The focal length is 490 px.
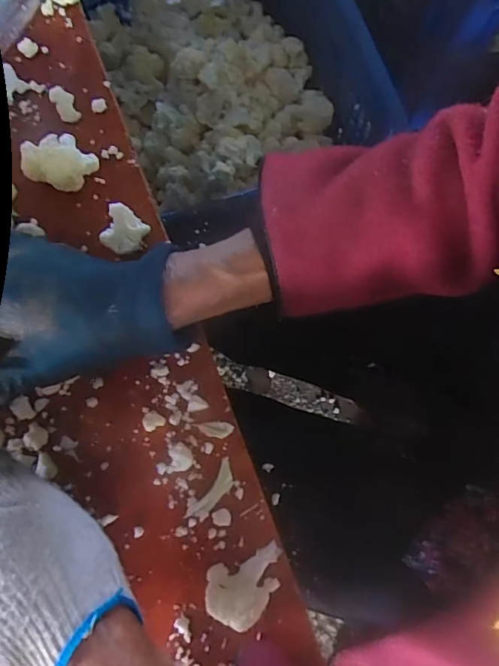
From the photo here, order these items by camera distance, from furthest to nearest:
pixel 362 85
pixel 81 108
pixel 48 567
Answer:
pixel 362 85 → pixel 81 108 → pixel 48 567

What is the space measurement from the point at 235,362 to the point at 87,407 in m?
0.145

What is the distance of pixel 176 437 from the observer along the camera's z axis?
1.014 ft

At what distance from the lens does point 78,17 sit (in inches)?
14.96

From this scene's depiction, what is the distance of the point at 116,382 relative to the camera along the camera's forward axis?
1.045ft

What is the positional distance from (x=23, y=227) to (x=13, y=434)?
136 millimetres

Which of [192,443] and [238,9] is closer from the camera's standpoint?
[192,443]

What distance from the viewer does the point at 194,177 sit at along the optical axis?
1.809ft

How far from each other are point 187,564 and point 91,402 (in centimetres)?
11.7

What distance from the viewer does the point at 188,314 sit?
281 millimetres

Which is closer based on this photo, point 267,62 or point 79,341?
point 79,341

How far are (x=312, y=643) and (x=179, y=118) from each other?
0.542 meters

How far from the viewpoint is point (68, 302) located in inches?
10.36

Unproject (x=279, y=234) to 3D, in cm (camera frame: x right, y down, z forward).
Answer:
(1.7, -5.6, 27.9)

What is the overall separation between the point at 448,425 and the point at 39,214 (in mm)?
343

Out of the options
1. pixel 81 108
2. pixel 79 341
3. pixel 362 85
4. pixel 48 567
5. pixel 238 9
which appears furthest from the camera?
pixel 238 9

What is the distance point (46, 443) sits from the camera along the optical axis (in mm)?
309

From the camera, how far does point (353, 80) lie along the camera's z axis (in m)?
0.521

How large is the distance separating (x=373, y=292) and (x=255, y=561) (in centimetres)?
17.7

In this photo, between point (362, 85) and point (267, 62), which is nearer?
point (362, 85)

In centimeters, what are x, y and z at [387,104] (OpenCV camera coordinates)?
(14.3, -23.7, 50.2)

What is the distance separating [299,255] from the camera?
0.279 metres

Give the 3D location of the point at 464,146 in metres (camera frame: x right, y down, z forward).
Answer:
(0.119, -0.103, 0.268)
